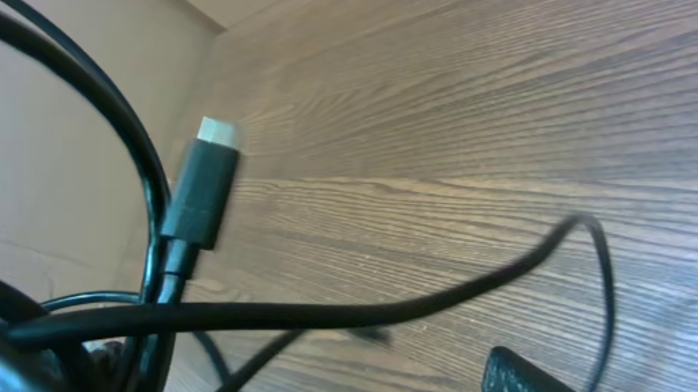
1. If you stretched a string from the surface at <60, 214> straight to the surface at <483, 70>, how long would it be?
84.2 cm.
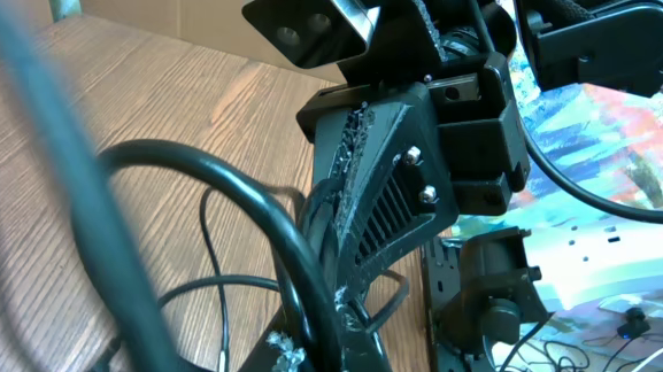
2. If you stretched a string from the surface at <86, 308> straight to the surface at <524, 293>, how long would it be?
42.1 cm.
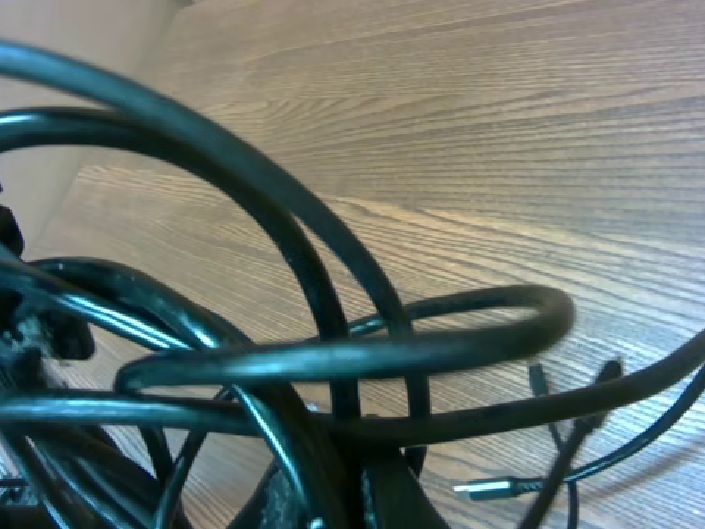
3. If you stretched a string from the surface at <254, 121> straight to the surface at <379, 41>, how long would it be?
18.7 cm.
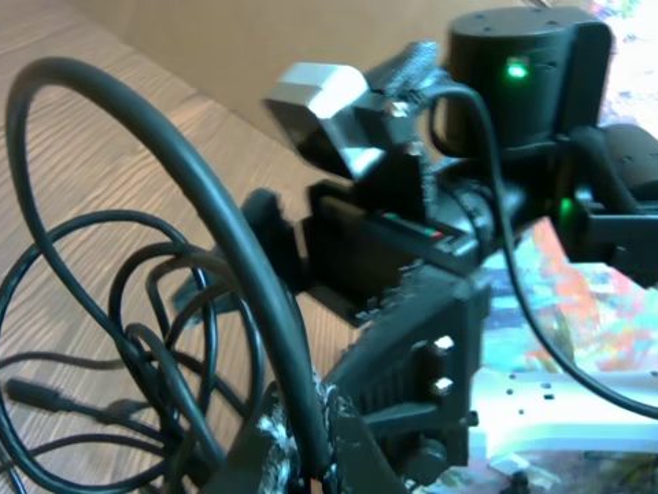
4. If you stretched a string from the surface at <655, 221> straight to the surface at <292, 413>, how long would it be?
22.1 cm.
